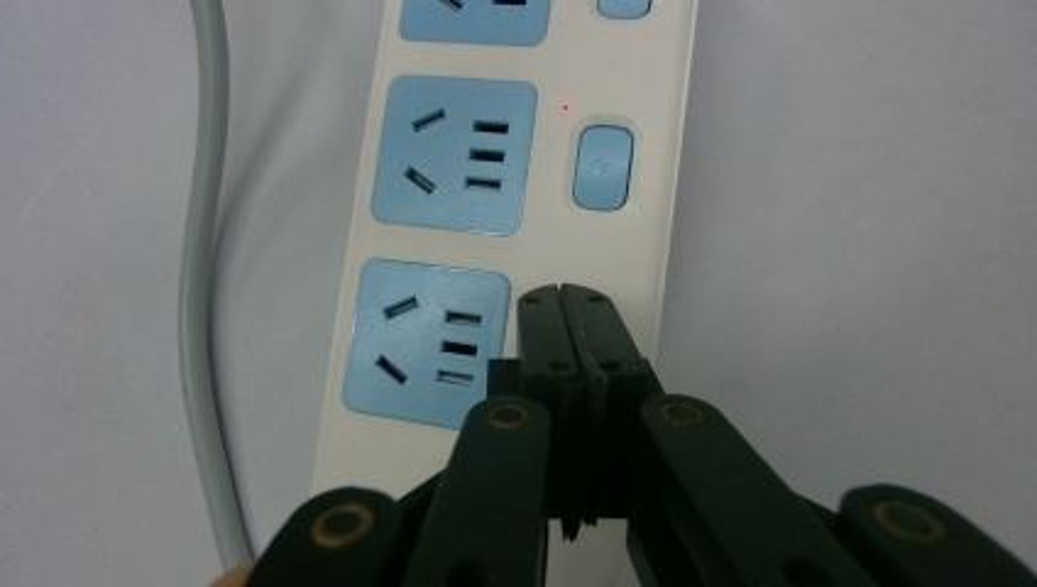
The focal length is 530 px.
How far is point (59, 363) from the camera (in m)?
0.163
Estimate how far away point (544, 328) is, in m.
0.085
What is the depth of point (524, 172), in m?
0.114
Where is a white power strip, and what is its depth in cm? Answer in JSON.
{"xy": [465, 238], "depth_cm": 11.6}
